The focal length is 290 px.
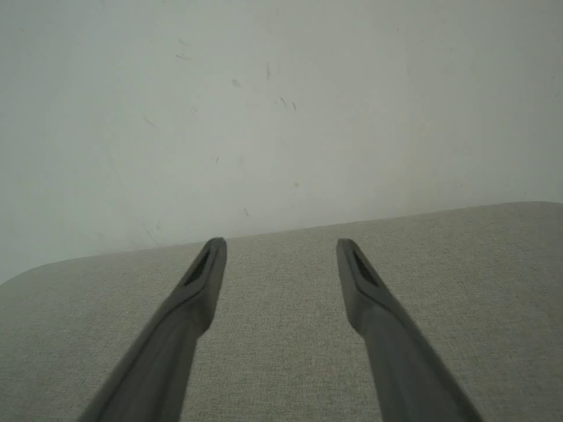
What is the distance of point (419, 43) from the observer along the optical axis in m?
0.456

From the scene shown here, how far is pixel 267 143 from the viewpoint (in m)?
0.566

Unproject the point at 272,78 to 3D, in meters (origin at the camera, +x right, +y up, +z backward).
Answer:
(-0.015, 0.235, -0.512)

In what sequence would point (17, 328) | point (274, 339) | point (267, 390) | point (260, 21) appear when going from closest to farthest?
1. point (267, 390)
2. point (274, 339)
3. point (17, 328)
4. point (260, 21)

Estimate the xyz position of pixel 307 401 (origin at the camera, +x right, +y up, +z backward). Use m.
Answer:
(0.019, -0.143, -0.216)

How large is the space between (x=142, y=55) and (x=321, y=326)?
1.815 ft

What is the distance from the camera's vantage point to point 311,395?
0.718 feet

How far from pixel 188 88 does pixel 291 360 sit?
1.632 feet

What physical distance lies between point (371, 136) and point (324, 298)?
0.343 m

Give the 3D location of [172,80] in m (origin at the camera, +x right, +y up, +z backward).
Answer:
(-0.204, 0.244, -0.538)

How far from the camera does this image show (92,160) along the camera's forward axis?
25.38 inches

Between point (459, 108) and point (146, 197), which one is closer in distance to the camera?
point (459, 108)

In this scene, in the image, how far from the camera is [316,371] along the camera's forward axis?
23.4 centimetres

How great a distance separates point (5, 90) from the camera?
1.963ft

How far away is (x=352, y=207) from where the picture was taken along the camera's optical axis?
60.1cm

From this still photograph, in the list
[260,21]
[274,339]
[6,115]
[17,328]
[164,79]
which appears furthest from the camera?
[6,115]

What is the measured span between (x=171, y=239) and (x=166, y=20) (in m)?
0.460

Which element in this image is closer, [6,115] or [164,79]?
[164,79]

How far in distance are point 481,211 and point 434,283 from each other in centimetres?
20.6

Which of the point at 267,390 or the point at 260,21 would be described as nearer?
the point at 267,390

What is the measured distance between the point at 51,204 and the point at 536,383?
933 millimetres

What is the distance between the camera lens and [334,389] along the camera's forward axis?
0.219 metres

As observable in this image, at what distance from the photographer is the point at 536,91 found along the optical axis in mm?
460
